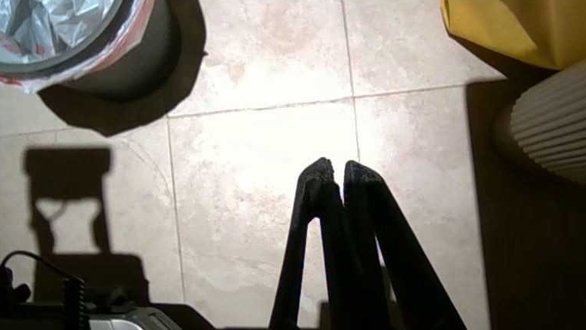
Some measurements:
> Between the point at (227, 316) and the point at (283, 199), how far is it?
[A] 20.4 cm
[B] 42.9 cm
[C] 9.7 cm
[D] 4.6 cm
A
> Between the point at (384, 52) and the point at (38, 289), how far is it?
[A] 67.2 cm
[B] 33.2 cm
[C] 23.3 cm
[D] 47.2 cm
A
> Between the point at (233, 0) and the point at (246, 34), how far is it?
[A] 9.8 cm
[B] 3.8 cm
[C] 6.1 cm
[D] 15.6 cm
C
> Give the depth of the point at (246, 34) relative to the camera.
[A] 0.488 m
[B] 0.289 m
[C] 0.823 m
C
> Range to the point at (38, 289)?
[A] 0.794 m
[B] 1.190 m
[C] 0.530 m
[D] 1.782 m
A
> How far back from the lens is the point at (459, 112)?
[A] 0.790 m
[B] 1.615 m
A
